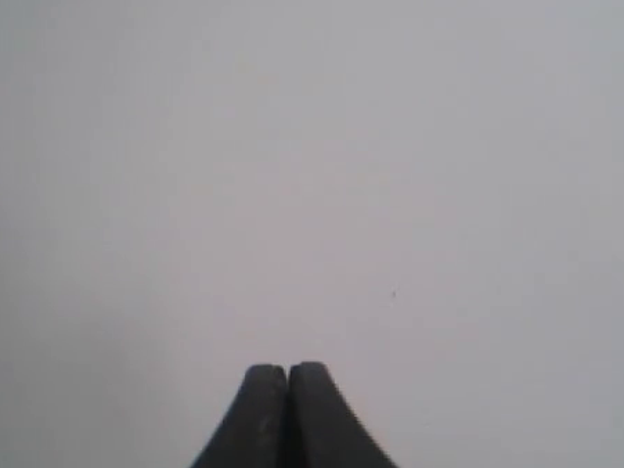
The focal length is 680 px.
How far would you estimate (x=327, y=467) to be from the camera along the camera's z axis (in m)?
0.084

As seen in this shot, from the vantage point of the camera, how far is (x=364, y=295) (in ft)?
1.314

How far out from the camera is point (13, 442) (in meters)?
0.420

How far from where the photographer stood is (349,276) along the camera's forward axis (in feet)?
1.324

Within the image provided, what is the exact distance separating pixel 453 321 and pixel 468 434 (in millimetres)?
61

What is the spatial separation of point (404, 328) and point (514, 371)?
0.204ft

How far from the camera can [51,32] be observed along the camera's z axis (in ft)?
1.521

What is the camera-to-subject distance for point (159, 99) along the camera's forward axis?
44.2 centimetres

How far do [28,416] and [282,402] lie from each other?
0.374 m

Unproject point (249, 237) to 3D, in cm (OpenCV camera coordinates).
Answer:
(-3.8, 0.2, 41.7)

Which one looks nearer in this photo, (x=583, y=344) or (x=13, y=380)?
(x=583, y=344)

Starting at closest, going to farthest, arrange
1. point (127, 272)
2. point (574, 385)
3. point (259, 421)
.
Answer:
1. point (259, 421)
2. point (574, 385)
3. point (127, 272)

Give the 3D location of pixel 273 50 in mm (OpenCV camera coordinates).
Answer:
(-25, -117, 435)

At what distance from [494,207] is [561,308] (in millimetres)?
65

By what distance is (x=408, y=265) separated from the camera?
0.399 meters

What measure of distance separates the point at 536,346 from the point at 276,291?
149mm

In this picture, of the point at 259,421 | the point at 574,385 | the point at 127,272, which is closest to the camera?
the point at 259,421

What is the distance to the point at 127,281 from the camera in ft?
1.394

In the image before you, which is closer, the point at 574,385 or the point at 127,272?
the point at 574,385

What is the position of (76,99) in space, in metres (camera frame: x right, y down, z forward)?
(-0.158, -0.091, 0.452)

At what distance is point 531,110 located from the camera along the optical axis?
40.1cm

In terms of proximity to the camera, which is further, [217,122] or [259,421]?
[217,122]

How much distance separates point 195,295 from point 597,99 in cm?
25.9
